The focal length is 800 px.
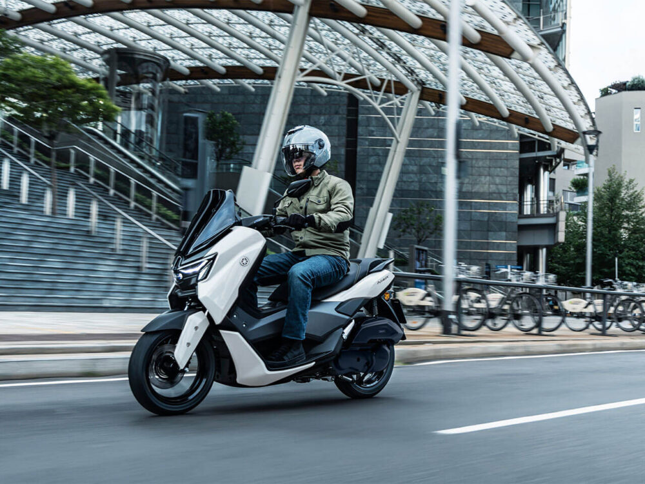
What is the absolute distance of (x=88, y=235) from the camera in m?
18.7

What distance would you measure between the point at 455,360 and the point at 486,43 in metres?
16.7

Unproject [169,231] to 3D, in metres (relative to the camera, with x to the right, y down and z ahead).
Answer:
(-4.26, -0.28, 22.19)

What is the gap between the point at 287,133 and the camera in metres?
5.45

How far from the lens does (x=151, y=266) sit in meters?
18.2

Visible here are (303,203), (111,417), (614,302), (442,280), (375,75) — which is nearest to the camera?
(111,417)

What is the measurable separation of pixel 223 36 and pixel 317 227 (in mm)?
28794

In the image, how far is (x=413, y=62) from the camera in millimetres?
31141

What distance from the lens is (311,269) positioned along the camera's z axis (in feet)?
16.9

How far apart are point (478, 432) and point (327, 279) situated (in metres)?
1.46

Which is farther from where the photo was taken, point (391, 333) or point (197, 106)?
point (197, 106)

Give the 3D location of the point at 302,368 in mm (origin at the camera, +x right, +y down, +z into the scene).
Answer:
(-130, 805, 5094)

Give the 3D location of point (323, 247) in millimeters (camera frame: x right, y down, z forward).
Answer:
(7, 37, 5383)

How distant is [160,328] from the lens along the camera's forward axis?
440 cm

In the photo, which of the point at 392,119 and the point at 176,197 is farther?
the point at 392,119

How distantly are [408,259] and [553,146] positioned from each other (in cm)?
2015

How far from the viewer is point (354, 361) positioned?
18.3ft

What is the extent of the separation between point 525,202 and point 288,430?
46.4 meters

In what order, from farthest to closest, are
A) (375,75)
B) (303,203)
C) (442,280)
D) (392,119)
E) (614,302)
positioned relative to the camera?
(392,119)
(375,75)
(614,302)
(442,280)
(303,203)

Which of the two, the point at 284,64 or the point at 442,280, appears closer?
the point at 442,280

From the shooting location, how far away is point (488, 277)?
17547mm

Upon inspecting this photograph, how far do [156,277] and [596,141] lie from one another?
15286 millimetres

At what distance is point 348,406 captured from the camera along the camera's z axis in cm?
538
